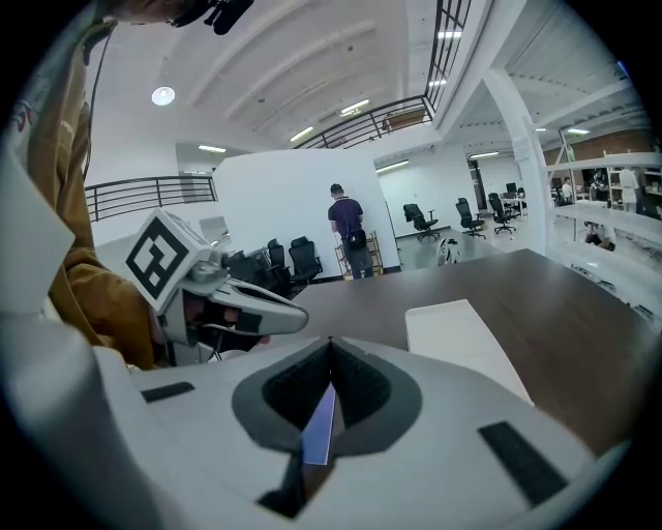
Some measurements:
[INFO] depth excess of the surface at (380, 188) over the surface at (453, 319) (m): 2.14
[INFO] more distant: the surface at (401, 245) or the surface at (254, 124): surface at (254, 124)
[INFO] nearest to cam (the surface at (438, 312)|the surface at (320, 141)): surface at (438, 312)
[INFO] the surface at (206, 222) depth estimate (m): 3.58
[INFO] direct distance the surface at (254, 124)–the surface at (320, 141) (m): 3.83
